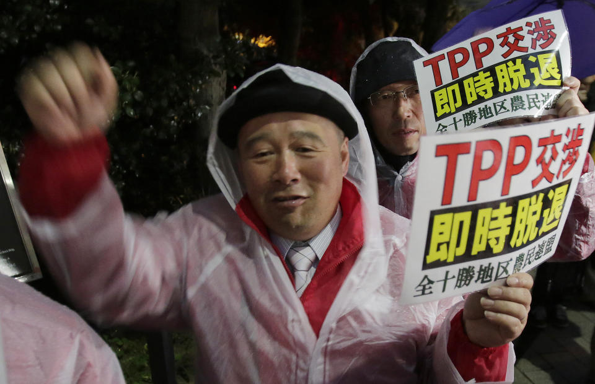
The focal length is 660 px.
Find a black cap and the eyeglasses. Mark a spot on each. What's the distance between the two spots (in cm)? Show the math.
Black cap: pixel (281, 101), depth ≈ 115.0 cm
Eyeglasses: pixel (393, 96), depth ≈ 166.6 cm
Difference across the image ≈ 28.3 cm
Depth difference = 166.6 - 115.0 = 51.6 cm
Total distance = √(difference across the image² + depth difference²) = √(28.3² + 51.6²) = 58.9 cm
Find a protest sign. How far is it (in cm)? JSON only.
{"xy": [496, 74], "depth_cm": 136.0}
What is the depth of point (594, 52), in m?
1.65
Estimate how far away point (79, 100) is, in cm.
99.6
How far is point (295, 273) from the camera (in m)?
1.22
